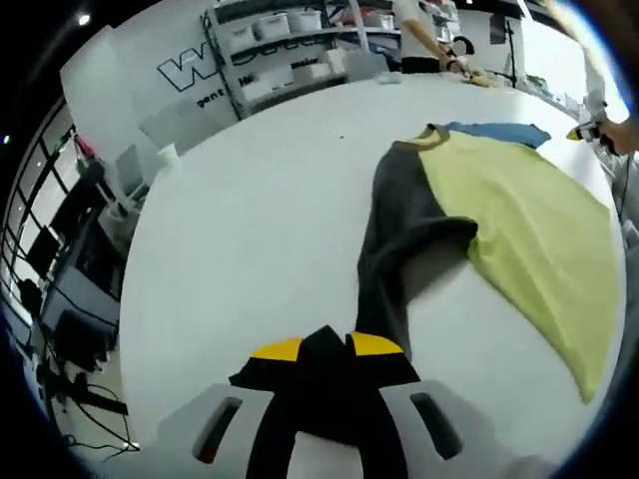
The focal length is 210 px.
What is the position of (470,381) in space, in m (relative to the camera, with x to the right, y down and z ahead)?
(0.101, 0.098, 0.094)

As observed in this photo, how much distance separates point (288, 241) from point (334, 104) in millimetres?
545

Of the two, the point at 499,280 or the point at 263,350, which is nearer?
the point at 263,350

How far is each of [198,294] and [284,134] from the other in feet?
1.308

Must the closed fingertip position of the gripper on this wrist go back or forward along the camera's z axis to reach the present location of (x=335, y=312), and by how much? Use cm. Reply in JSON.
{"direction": "forward", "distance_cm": 3.3}

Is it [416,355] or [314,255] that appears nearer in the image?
[416,355]

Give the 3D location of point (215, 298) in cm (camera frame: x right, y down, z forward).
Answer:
(-10.9, 6.0, 18.8)

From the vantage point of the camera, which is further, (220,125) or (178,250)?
(220,125)

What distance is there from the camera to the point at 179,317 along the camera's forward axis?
7.08 inches

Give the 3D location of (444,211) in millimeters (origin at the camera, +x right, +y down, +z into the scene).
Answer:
(125, -29, 192)

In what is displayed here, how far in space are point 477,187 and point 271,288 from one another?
25.7 centimetres

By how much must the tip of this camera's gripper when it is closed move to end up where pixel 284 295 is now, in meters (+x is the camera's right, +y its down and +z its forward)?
(-0.031, -0.002, 0.052)

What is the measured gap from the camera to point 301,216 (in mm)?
238

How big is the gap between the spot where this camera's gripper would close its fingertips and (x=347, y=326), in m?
0.034

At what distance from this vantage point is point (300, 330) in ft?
0.500

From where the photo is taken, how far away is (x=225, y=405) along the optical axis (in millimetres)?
48

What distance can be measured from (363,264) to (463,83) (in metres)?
1.262

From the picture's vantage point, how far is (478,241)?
0.144m

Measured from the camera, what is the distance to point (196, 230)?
27.5 cm

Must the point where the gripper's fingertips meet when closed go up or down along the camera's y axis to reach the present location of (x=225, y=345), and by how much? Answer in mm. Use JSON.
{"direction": "down", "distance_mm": 42}

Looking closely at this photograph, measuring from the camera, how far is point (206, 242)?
0.817ft

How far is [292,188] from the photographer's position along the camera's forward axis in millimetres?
281

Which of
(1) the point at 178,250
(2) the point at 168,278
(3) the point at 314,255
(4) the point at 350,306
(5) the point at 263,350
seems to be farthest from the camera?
(1) the point at 178,250

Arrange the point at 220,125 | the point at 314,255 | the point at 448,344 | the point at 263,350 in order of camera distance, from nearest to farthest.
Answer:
the point at 263,350 → the point at 448,344 → the point at 314,255 → the point at 220,125

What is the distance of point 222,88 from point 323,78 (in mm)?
1102

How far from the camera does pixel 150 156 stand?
150.4 centimetres

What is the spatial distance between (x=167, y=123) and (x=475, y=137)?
1117mm
